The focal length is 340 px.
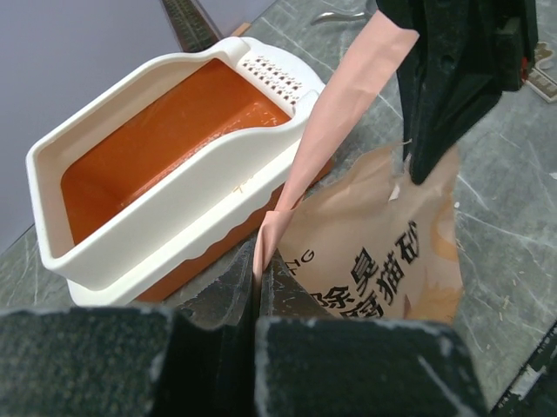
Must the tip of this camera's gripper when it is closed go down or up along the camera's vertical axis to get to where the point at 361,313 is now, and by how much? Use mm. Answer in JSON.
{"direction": "down", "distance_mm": 41}

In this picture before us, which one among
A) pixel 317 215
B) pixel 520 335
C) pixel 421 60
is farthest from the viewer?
pixel 520 335

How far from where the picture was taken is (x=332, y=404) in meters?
0.029

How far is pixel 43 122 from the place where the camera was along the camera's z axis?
602mm

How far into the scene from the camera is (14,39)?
51.9 cm

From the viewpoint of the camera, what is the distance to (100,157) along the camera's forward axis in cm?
52.5

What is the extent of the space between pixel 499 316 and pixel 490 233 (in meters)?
0.090

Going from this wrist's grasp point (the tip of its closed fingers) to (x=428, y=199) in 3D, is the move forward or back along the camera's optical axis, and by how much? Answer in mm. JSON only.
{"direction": "forward", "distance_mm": 89}

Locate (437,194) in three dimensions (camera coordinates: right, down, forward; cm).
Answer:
(11.6, -1.2, 24.5)

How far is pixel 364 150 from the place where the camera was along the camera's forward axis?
0.480 m

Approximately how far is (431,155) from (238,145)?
0.189 m

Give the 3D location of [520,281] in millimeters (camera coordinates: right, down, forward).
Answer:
(244, 72, 338)

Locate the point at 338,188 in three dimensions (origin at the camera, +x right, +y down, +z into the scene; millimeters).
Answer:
(31, -11, 172)

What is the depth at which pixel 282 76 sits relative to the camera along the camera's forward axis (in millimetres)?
446

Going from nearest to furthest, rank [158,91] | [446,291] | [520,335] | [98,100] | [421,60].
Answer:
1. [421,60]
2. [446,291]
3. [520,335]
4. [98,100]
5. [158,91]

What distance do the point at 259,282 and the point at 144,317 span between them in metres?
0.068

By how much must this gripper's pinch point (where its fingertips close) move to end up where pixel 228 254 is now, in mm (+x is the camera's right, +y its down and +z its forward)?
(-61, 42, 321)

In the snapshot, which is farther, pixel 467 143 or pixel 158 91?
pixel 158 91

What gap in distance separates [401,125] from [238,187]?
0.260 meters

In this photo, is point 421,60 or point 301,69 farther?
point 301,69

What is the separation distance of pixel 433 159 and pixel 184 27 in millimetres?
502

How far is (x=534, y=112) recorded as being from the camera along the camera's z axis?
0.421 meters

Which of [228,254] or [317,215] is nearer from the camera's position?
[317,215]

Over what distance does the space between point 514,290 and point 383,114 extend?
28.8 cm

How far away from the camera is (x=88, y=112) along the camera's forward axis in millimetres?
462

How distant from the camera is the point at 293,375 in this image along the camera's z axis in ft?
0.100

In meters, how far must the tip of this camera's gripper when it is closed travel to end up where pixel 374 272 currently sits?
0.081
